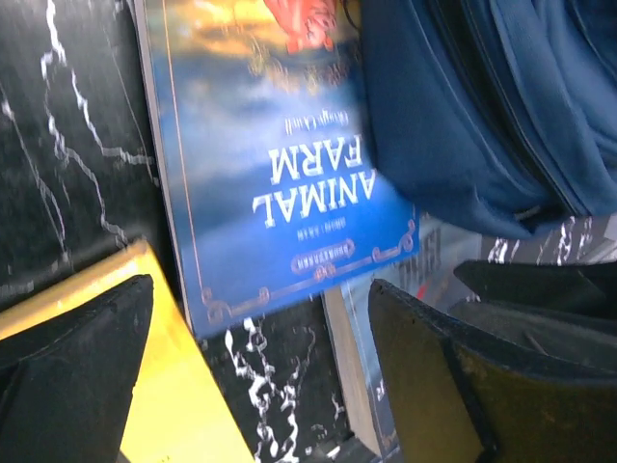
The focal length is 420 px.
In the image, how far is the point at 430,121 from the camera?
0.600ft

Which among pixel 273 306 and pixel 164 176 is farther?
pixel 273 306

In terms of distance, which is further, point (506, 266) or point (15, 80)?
point (506, 266)

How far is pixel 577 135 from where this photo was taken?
0.175 m

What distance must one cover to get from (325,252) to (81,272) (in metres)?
0.113

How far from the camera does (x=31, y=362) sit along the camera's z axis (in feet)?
0.224

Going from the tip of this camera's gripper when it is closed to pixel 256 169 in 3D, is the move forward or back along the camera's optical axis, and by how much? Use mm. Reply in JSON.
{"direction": "forward", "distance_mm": 29}

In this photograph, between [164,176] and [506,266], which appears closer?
[164,176]

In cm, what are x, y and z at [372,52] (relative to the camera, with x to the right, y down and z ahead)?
(2.7, -7.7, 18.4)

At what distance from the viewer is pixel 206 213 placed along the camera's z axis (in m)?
0.168

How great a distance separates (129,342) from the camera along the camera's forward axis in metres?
0.118

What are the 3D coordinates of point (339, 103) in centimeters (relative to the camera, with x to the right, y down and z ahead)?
(1.4, -5.8, 19.4)

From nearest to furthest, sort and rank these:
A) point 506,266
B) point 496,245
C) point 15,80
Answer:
point 15,80 → point 506,266 → point 496,245

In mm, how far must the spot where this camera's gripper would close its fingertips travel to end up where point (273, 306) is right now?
56

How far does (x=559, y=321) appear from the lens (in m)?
0.216

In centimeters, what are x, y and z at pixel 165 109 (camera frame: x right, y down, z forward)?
(-5.2, -4.4, 14.6)

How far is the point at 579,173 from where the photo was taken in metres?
0.188

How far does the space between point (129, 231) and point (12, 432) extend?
11.8cm

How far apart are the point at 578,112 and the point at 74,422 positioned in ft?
0.655

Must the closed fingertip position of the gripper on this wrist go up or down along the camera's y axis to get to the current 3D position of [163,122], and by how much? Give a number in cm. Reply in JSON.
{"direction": "up", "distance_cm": 5.9}

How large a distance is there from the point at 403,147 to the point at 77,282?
154mm

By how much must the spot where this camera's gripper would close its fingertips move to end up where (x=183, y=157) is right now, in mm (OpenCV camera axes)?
(-30, -47, 7)

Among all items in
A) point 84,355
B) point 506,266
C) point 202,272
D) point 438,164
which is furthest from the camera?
point 506,266

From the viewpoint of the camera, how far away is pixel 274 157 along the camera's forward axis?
0.592 feet

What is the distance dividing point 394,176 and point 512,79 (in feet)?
0.228

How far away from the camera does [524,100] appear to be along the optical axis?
0.166 metres

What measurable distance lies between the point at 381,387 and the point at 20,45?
0.961 ft
